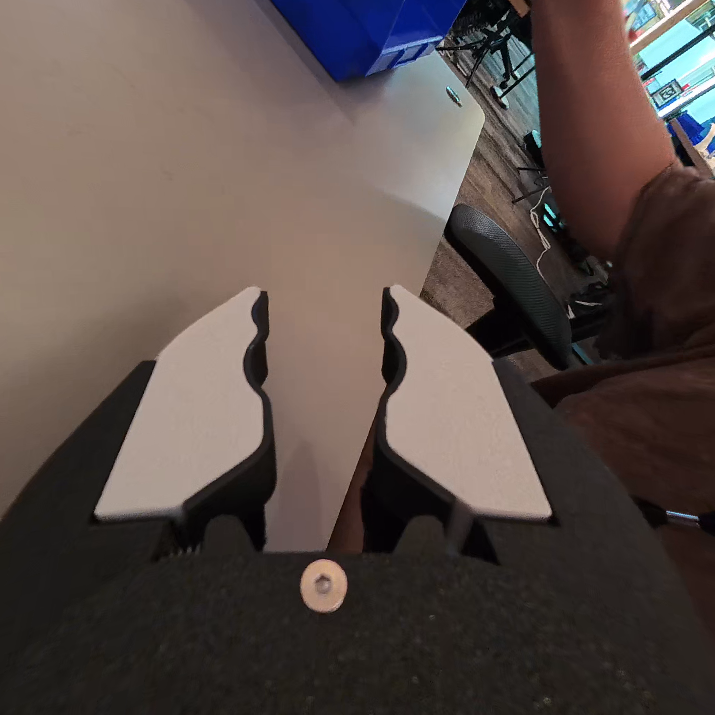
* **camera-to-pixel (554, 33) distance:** 307 mm
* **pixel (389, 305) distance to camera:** 120 mm
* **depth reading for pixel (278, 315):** 216 mm
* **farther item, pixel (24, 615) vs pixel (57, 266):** pixel (57, 266)
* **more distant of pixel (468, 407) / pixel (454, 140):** pixel (454, 140)
